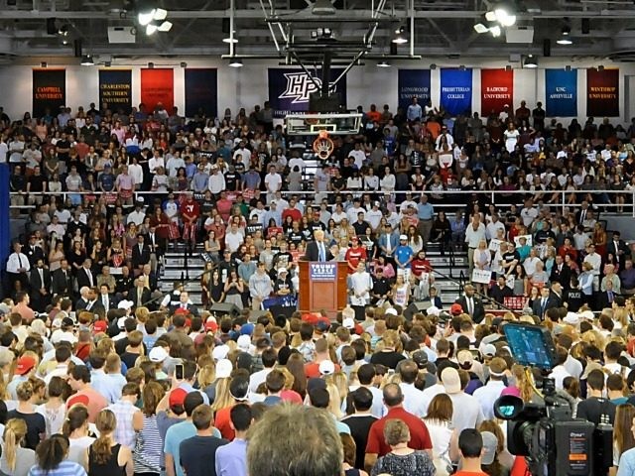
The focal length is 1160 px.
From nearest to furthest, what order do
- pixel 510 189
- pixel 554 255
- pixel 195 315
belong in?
pixel 195 315 < pixel 554 255 < pixel 510 189

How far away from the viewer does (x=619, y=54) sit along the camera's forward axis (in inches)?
1335

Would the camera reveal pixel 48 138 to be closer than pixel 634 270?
No

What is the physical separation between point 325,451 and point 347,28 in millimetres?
26521

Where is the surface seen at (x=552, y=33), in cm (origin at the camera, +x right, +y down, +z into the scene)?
(679, -593, 3366)

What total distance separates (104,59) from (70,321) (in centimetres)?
2125

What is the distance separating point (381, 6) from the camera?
21.0 m

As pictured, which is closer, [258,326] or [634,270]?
[258,326]

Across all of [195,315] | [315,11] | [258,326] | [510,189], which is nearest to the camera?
[258,326]

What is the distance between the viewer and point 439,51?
34.2 meters

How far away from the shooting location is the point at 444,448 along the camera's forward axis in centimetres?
846

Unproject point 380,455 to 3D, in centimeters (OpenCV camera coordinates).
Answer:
(44, 151, 805)

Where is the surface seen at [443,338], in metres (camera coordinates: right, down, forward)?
(1.27, 1.02, 11.72)

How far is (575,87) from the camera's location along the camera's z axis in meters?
36.8

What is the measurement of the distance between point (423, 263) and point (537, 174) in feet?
24.3

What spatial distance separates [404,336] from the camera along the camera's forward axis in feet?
41.8

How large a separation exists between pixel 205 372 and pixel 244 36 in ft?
80.5

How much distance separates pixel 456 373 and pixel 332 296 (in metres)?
11.7

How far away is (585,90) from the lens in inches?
1449

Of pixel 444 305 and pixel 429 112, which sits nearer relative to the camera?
pixel 444 305

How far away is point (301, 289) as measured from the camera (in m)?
20.8

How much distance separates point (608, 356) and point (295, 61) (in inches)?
654

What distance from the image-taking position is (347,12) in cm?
2378
